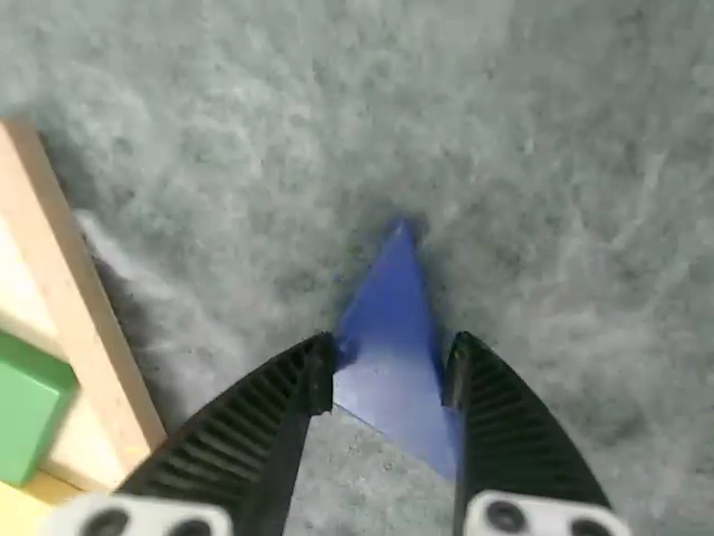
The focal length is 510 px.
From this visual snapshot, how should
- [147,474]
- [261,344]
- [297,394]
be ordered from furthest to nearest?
[261,344]
[297,394]
[147,474]

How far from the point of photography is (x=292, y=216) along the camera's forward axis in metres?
0.12

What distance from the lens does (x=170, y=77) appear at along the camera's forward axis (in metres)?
0.11

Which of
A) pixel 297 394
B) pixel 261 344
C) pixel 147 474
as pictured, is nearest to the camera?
pixel 147 474

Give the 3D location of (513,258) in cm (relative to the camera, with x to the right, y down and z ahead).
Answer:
(3.8, -0.1, 11.9)

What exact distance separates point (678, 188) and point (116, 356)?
135 millimetres

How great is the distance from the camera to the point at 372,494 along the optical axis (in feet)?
0.47

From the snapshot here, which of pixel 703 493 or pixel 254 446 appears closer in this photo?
pixel 254 446

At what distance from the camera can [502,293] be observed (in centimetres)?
12.2

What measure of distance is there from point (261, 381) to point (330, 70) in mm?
66

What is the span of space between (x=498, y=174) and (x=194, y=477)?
0.09 meters

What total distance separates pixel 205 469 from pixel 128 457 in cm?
5.9

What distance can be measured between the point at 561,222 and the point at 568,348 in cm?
3.3

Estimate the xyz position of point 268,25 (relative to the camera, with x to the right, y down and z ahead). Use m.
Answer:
(-0.017, -0.048, 0.104)

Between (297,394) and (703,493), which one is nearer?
(297,394)

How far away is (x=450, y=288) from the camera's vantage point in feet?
0.40

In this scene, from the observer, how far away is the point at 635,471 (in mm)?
137

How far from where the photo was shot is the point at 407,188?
114 millimetres

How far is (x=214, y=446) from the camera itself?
3.47 inches

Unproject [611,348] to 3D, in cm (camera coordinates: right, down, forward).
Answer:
(6.4, 2.2, 12.6)

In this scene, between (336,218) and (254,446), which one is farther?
(336,218)

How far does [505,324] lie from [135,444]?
9.7 centimetres

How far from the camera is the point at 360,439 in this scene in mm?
138
